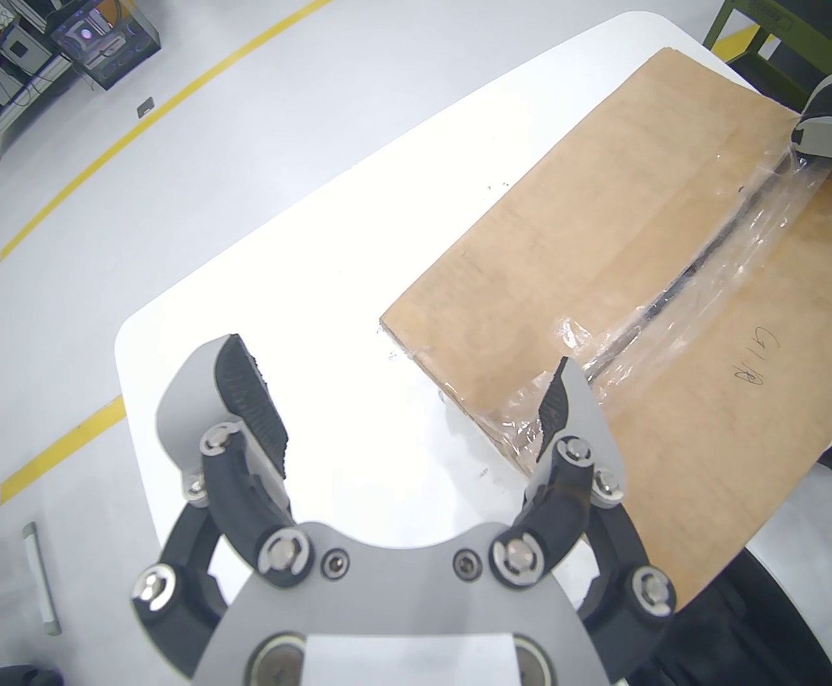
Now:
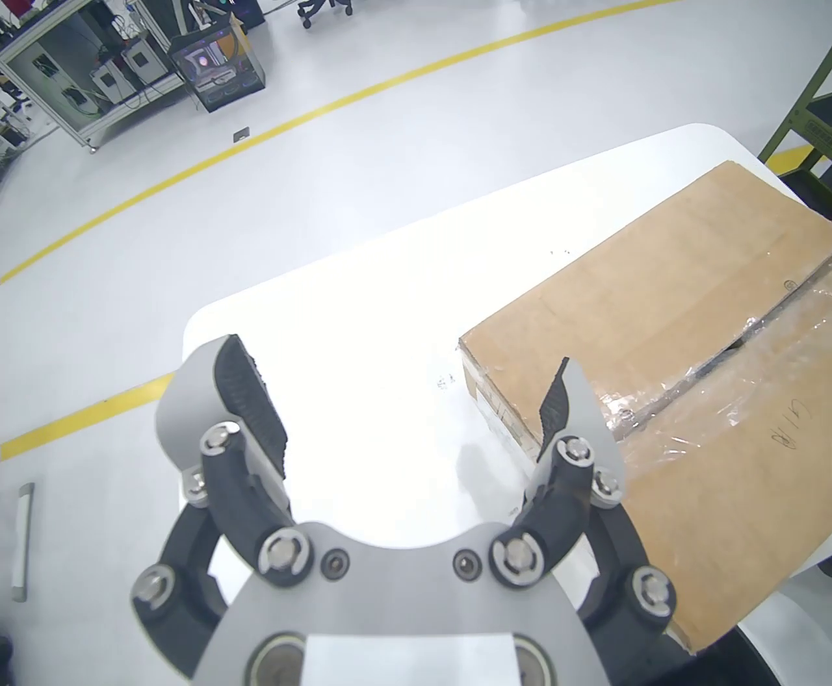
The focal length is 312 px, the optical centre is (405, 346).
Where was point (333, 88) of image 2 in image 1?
[236, 32]
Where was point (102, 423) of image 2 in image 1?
[82, 450]
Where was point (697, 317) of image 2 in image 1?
[642, 247]
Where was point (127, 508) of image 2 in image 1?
[131, 525]
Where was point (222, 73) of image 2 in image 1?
[110, 43]
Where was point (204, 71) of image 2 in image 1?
[90, 45]
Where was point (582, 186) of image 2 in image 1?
[514, 104]
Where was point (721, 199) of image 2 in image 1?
[661, 97]
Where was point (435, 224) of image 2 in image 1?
[358, 176]
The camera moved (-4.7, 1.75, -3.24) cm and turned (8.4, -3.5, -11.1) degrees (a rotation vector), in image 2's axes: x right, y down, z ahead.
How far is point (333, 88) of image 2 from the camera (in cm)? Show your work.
Match in image 1: (236, 32)
Lens distortion: too large to triangulate
Estimated depth: about 202.2 cm
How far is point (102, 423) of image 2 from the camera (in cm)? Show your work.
Match in image 1: (82, 450)
Lens distortion: too large to triangulate
Estimated depth: about 127.3 cm
